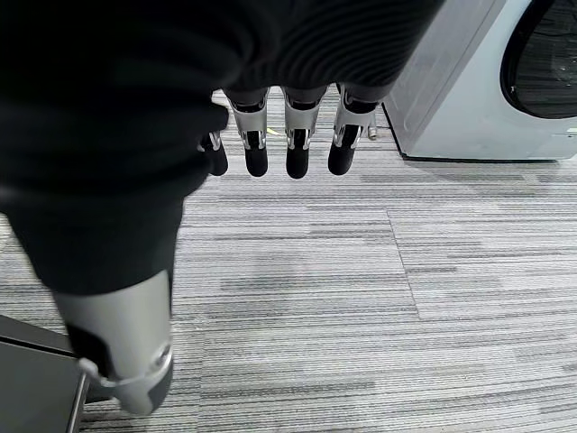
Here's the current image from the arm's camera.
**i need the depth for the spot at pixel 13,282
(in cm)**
58.8

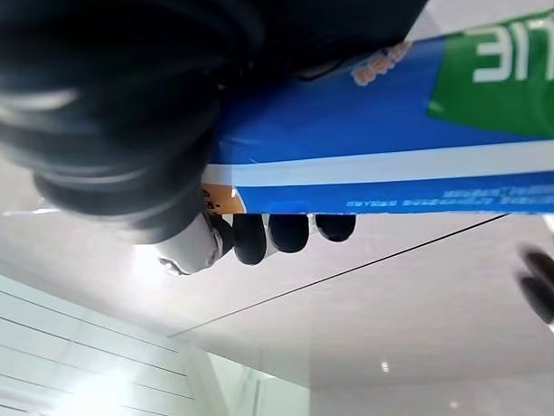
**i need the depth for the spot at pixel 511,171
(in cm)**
7.9

